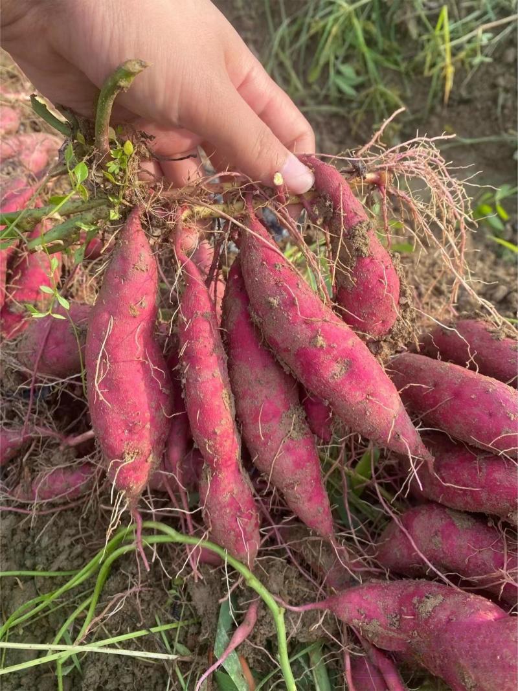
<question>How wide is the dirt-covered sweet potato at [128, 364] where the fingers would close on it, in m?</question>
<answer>About 0.036 m</answer>
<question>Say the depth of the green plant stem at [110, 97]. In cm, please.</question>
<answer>About 31.2 cm</answer>
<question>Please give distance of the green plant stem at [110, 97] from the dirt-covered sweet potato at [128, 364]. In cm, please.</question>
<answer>About 11.9 cm</answer>
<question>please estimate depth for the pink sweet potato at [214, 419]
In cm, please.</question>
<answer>About 33.6 cm</answer>
